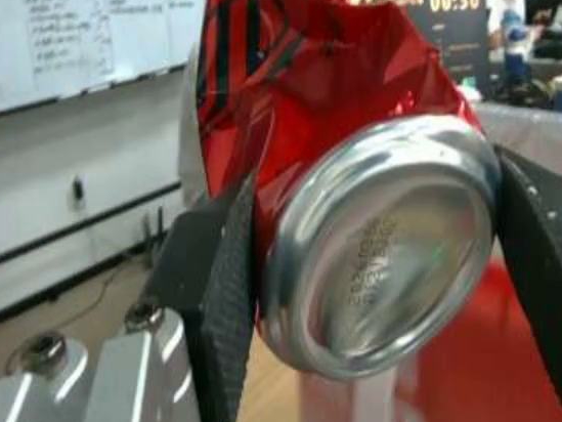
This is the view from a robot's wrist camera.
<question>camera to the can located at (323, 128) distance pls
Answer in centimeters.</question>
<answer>Approx. 12.0 centimeters</answer>
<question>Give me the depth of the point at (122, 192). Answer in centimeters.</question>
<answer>Approx. 277.7 centimeters</answer>
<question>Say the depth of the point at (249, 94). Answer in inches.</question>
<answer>Approx. 5.3 inches</answer>
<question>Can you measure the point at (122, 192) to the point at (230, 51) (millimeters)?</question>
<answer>Approx. 2764 millimeters</answer>
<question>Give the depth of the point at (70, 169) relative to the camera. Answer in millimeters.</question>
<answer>Approx. 2562 millimeters</answer>
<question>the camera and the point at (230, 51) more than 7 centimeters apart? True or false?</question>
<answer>True</answer>
